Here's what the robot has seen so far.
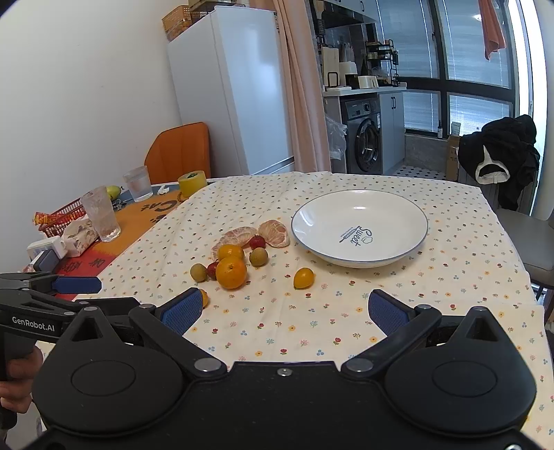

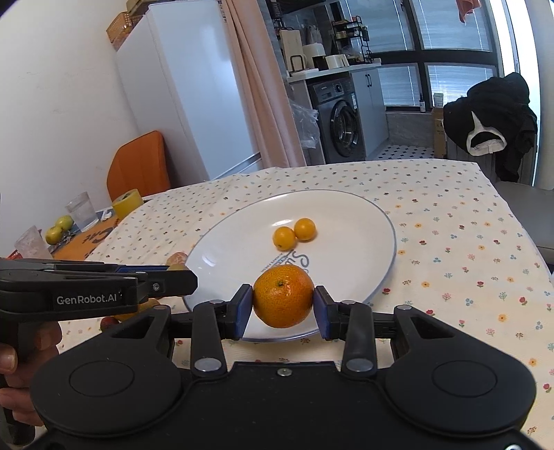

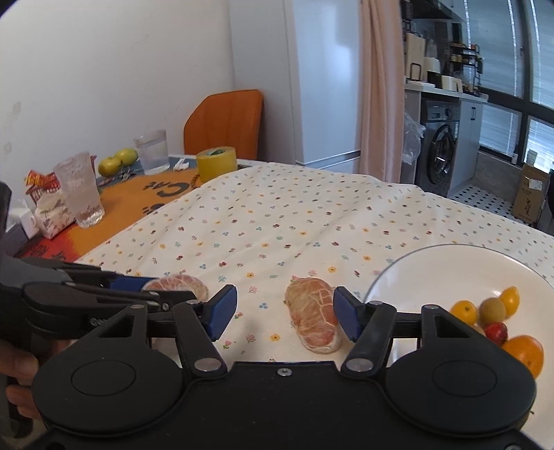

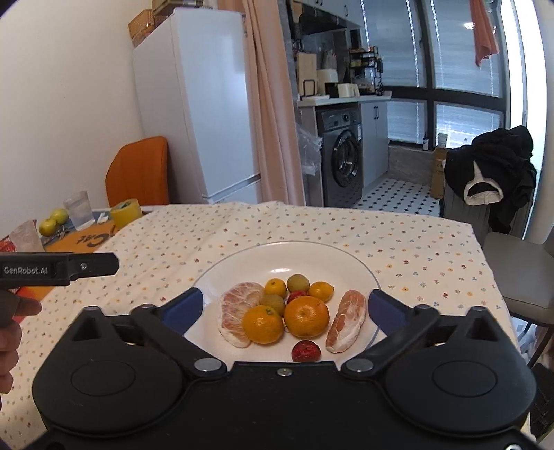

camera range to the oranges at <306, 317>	229 mm
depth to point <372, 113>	2067 mm
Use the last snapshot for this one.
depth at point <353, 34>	2156 mm
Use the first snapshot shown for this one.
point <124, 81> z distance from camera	1047 mm
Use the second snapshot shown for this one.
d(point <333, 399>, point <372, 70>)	2633 mm
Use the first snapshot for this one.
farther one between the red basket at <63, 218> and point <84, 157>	point <84, 157>
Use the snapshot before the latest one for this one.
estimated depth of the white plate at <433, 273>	197 mm
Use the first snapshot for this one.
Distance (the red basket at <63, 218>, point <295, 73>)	1236 mm
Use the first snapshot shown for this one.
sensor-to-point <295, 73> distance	1189 mm
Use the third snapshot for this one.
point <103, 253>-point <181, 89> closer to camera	point <103, 253>
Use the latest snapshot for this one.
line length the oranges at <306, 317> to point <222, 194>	986 mm
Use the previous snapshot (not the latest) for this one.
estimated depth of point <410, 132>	1196 mm
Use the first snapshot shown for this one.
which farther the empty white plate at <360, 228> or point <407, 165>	point <407, 165>
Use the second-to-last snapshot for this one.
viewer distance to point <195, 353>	60 mm
